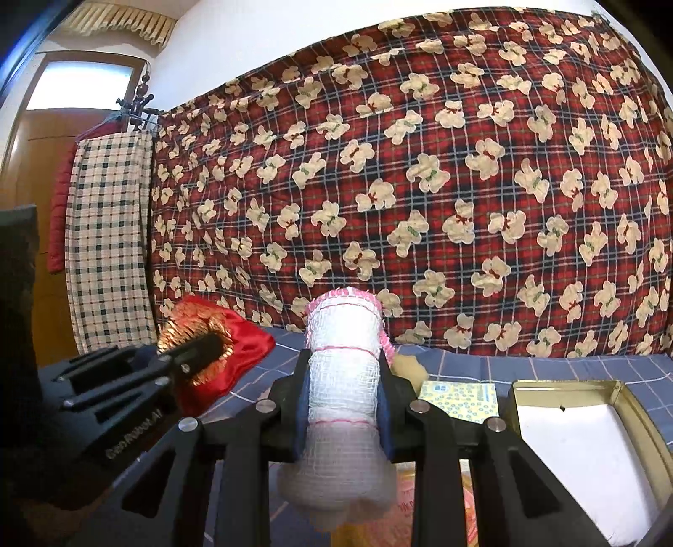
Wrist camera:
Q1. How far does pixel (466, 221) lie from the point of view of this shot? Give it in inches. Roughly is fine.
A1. Approximately 16 in.

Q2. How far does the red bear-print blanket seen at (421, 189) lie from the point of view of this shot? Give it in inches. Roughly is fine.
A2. Approximately 16 in.

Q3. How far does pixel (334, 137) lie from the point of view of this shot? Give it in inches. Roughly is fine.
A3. Approximately 19 in.

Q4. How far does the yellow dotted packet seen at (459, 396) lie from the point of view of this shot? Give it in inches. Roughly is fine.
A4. Approximately 10 in.

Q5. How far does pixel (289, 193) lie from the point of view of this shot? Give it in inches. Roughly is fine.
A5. Approximately 21 in.

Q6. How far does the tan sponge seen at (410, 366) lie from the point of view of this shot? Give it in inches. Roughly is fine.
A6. Approximately 13 in.

